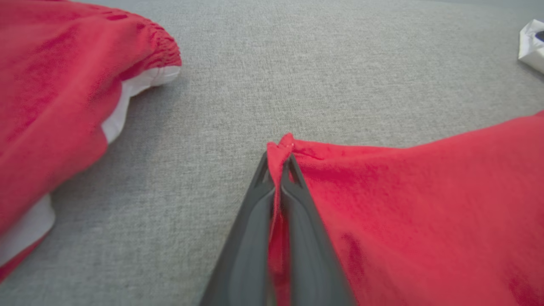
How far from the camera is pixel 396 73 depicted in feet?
0.479

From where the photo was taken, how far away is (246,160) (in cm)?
10.7

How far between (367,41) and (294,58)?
0.220ft

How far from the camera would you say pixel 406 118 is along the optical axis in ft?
0.410

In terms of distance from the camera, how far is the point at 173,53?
0.110 m

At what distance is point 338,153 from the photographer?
0.369 ft

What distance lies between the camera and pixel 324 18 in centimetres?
18.8

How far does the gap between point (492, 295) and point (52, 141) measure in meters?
0.178

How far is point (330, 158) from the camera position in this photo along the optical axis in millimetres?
111

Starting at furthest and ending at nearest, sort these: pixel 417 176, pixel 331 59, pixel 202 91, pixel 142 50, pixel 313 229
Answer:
pixel 331 59 > pixel 202 91 > pixel 417 176 > pixel 142 50 > pixel 313 229

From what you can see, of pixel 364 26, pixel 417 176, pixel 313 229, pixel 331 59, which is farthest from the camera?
pixel 364 26

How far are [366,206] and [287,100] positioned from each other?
74mm

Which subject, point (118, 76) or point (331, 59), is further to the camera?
point (331, 59)

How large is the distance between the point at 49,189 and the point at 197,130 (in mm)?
65

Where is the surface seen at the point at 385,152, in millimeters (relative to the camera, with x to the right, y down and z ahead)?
(62, 4, 112)

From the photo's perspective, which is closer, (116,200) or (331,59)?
(116,200)

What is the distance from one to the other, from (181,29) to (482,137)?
0.228 m

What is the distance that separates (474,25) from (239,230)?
0.296m

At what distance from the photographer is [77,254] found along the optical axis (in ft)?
0.274

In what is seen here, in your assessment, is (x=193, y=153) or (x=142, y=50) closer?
(x=142, y=50)

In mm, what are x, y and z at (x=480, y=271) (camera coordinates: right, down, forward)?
(96, 58, 88)

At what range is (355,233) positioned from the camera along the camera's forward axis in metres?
0.095

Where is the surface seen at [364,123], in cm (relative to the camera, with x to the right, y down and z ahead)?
(5.5, -1.3, 12.2)
